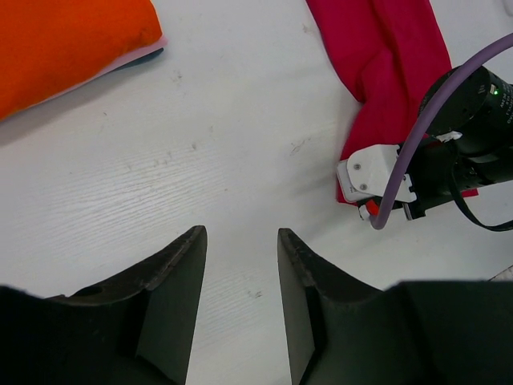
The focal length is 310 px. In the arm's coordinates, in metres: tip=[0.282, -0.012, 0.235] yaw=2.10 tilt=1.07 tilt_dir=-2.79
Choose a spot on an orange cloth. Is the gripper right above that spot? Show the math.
Orange cloth: pixel (58, 43)
Going straight down, the gripper lands at: (191, 241)
Error right in the picture ≈ -0.129 m
Error up in the picture ≈ 0.166 m
Picture right, in the arm's axes = (cos(yaw), sin(yaw)) = (cos(2.10), sin(2.10)) = (-0.505, 0.863)
Picture up, in the arm's axes = (-sin(yaw), cos(yaw)) = (-0.863, -0.505)
Move = error right × picture right + error up × picture up = -0.129 × (-0.505, 0.863) + 0.166 × (-0.863, -0.505) = (-0.078, -0.195) m
New position = tip + move = (0.282, -0.012) + (-0.078, -0.195) = (0.204, -0.207) m
Length of the move = √((-0.078)² + (-0.195)²) = 0.210 m
Lined up (within 0.02 m)? 0.210 ≥ 0.02, so no
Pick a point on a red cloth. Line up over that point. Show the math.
Red cloth: pixel (385, 46)
Going straight down, the gripper lands at: (191, 241)
Error right in the picture ≈ 0.267 m
Error up in the picture ≈ 0.282 m
Picture right, in the arm's axes = (cos(yaw), sin(yaw)) = (cos(2.10), sin(2.10)) = (-0.505, 0.863)
Picture up, in the arm's axes = (-sin(yaw), cos(yaw)) = (-0.863, -0.505)
Move = error right × picture right + error up × picture up = 0.267 × (-0.505, 0.863) + 0.282 × (-0.863, -0.505) = (-0.378, 0.088) m
New position = tip + move = (0.282, -0.012) + (-0.378, 0.088) = (-0.096, 0.076) m
Length of the move = √((-0.378)² + 0.088²) = 0.388 m
Lined up to begin with (within 0.02 m)? 0.388 ≥ 0.02, so no
